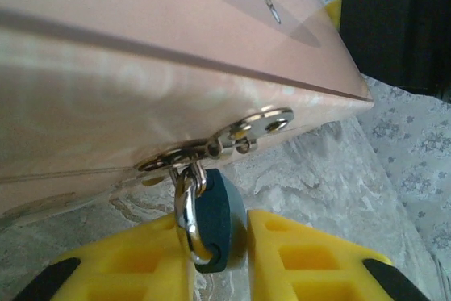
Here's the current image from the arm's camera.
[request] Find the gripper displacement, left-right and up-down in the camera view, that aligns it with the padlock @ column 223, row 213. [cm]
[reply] 0.1 cm right and 1.0 cm up.
